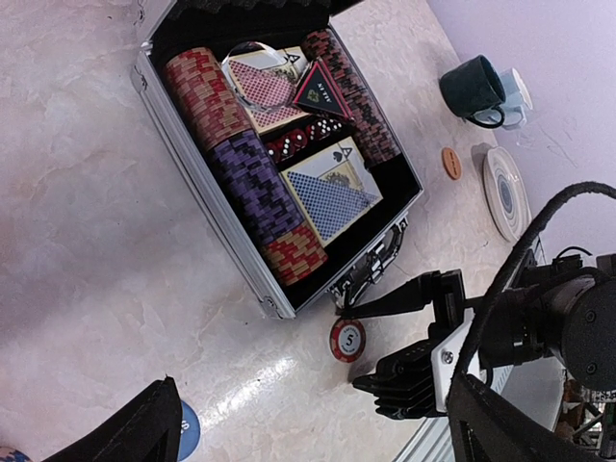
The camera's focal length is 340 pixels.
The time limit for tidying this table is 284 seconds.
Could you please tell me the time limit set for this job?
284 seconds

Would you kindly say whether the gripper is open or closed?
Open

Could you check if the dark mug at pixel (473,88) is closer to the camera than 1100mm? Return a boolean.
True

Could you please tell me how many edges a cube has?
Twelve

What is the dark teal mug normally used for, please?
Drinking beverages

Using depth, how far is the black triangle at pixel (320,92) from the dark mug at pixel (473,88) in millimetres? A rough figure will do. Digits only.
325

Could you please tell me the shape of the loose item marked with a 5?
Round, like a disc

